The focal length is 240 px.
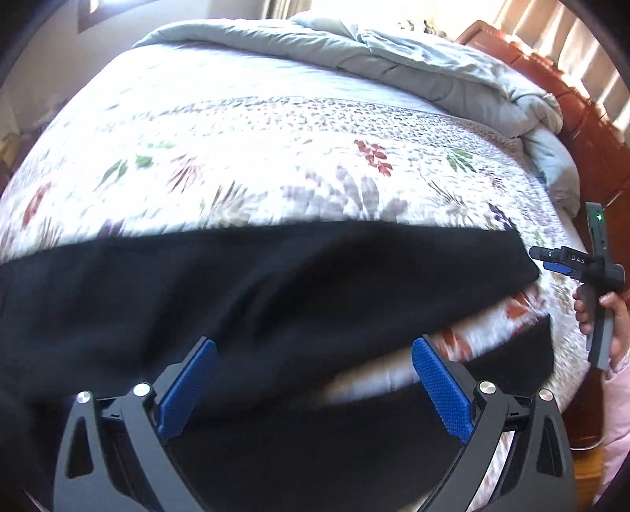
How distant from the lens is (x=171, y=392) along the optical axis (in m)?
0.07

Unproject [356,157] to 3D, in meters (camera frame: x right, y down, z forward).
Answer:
(0.064, -0.170, 0.340)

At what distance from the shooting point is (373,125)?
416 mm

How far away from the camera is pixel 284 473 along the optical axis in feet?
0.46

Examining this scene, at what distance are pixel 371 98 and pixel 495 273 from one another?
1.651 feet

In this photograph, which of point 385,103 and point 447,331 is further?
point 385,103

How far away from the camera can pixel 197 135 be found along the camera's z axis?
31.3cm

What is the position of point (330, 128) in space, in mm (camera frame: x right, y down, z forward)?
(27, -248, 378)

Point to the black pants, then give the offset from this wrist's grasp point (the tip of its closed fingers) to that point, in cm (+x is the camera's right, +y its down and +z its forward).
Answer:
[275,284], offset (-3.3, -2.1, 7.4)

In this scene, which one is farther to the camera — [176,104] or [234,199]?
[176,104]

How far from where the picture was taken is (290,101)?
414 millimetres

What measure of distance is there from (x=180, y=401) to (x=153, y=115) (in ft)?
1.72

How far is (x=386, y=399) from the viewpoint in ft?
0.60

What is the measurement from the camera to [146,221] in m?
0.22

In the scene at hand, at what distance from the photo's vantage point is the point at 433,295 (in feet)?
0.79

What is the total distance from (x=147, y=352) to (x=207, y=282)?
83mm

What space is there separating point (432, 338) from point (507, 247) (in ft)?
0.79

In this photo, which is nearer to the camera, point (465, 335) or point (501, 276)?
point (465, 335)
